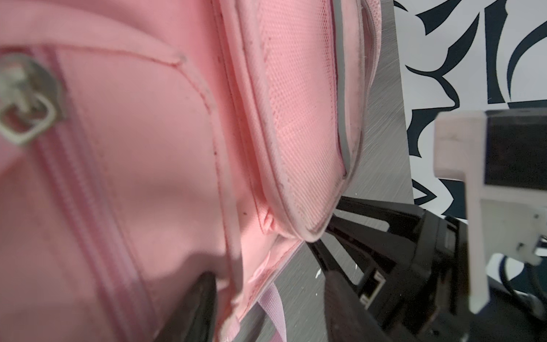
**Question:** Estimate depth: the spot at pixel (97,115).
**Answer:** 5.8 centimeters

**Question:** quick check: the spot at pixel (103,100) or the spot at pixel (216,276) closer to cam?
**Answer:** the spot at pixel (103,100)

**Question:** Who's farther from the camera here, the spot at pixel (157,13) or the spot at pixel (255,318)?
**Answer:** the spot at pixel (255,318)

**Question:** need distance the spot at pixel (216,276) to the spot at pixel (131,144)
**Answer:** 5.1 centimeters

**Question:** Please verify whether the lens is less than 20 centimeters from the spot at pixel (294,120).
**Answer:** yep

**Question:** how far between the spot at pixel (157,13) and the spot at pixel (97,115)
**Answer:** 3.1 centimeters

